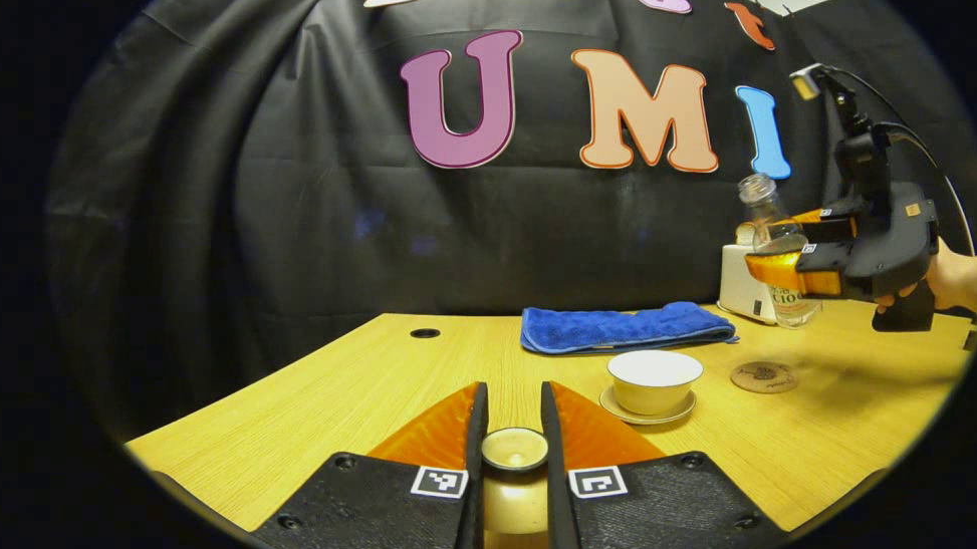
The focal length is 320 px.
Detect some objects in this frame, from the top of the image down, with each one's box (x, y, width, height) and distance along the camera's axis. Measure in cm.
- colorful letter: [400, 30, 123, 139]; 59.4 cm
- colorful letter: [571, 49, 147, 124]; 55.0 cm
- colorful letter: [735, 85, 56, 95]; 57.6 cm
- blue towel: [521, 301, 217, 53]; 43.8 cm
- white bowl: [607, 350, 96, 65]; 21.4 cm
- round brown coaster: [731, 361, 67, 32]; 25.9 cm

